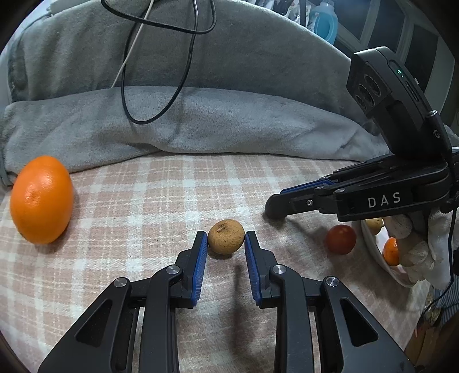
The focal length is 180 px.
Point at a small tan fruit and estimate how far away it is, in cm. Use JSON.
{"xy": [225, 237], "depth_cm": 11.3}
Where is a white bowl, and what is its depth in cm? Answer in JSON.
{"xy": [373, 244], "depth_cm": 12.8}
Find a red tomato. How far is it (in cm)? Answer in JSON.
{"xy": [341, 237], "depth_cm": 13.9}
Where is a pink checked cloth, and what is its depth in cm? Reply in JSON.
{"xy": [139, 211], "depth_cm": 13.7}
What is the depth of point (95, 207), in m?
0.13
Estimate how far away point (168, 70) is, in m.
0.17
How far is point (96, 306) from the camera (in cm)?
4.5
